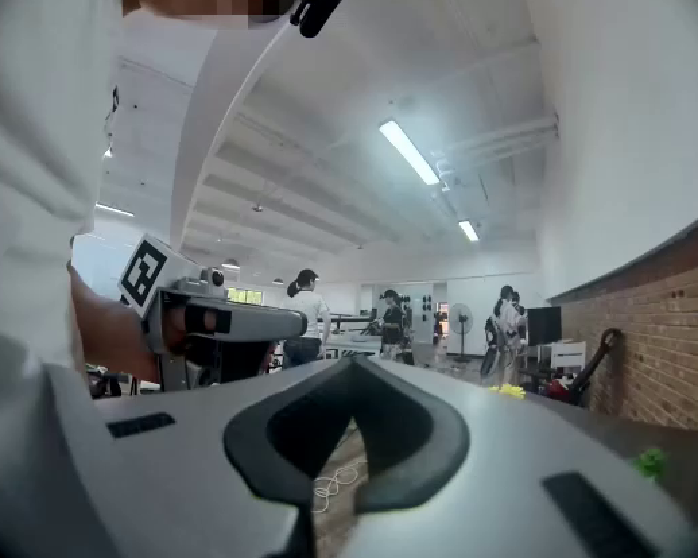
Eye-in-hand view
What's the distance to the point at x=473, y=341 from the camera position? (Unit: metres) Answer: 4.67 m
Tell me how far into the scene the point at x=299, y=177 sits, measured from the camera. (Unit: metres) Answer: 3.56 m
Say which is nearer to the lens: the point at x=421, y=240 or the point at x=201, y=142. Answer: the point at x=201, y=142
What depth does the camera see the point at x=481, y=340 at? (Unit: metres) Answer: 4.55 m
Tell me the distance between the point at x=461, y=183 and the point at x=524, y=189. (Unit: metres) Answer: 1.44 m
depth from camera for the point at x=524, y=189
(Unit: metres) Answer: 2.55 m
